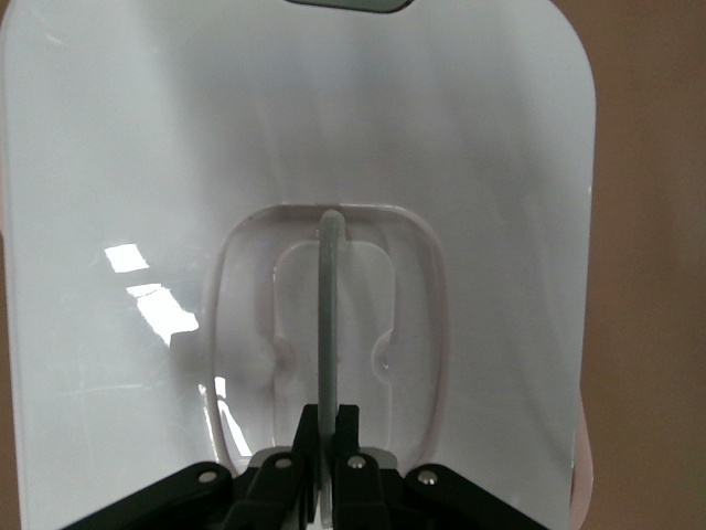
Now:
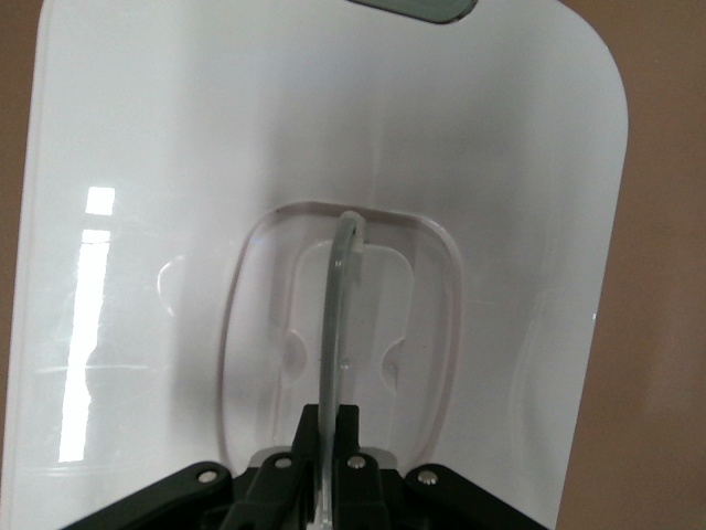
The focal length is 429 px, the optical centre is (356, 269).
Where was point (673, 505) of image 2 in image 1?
out of view
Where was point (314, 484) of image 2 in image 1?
on the gripper
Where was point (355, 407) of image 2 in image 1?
on the gripper
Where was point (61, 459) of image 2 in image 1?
hidden
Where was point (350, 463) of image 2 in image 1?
on the gripper
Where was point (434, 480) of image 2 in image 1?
on the gripper
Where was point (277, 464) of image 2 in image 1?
on the gripper
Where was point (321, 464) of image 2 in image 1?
on the gripper
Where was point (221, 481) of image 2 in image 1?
on the gripper
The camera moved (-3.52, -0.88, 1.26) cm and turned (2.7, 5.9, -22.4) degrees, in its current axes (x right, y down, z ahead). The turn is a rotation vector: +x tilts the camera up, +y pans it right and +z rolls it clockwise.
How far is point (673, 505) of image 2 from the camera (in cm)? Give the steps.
Same point in image 1: out of view, so can't triangulate
Estimated depth ≈ 38.2 cm
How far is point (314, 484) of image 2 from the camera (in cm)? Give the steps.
Same point in image 1: it moves with the camera, so can't triangulate
Estimated depth ≈ 13.3 cm
